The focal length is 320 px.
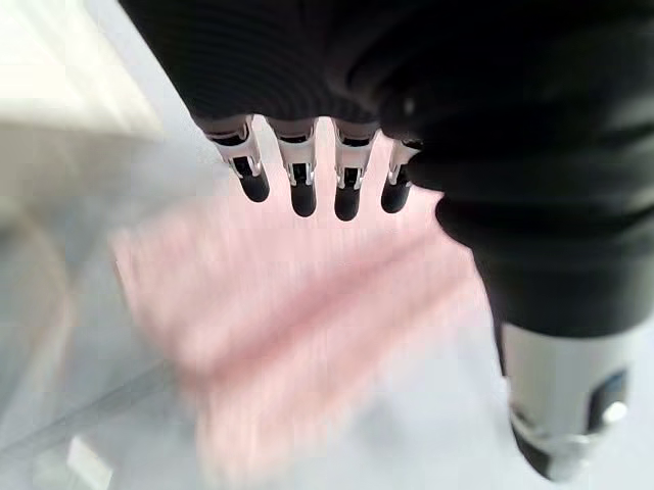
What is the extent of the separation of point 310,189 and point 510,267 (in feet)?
0.349

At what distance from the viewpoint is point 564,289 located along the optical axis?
0.226 feet

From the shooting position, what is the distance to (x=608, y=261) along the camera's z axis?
61 mm

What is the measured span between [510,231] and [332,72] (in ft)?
0.158

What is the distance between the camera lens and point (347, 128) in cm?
10.6

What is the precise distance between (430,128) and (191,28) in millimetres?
49

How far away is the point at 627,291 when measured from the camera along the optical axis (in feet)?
0.214

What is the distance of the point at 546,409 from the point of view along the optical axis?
0.095 metres

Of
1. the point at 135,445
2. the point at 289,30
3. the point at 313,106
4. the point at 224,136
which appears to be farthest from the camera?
the point at 135,445

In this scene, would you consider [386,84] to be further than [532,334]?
No

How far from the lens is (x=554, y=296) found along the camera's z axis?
71mm

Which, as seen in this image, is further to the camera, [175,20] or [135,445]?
[135,445]

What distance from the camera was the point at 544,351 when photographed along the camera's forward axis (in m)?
0.083

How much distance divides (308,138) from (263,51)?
0.191 feet

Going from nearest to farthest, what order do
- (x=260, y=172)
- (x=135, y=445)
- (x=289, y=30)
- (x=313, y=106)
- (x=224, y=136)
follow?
(x=289, y=30) → (x=313, y=106) → (x=224, y=136) → (x=260, y=172) → (x=135, y=445)

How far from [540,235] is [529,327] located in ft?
0.101

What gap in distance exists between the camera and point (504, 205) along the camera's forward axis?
0.063 meters

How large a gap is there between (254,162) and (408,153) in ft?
0.237

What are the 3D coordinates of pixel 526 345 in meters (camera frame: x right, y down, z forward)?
(0.051, 0.022, 0.086)

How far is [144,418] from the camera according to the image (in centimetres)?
46.7

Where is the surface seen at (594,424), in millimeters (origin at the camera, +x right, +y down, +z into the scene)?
(73, 45, 90)

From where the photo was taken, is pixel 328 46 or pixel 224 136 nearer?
pixel 328 46

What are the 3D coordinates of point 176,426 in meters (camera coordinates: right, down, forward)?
(-0.231, 0.239, 0.472)
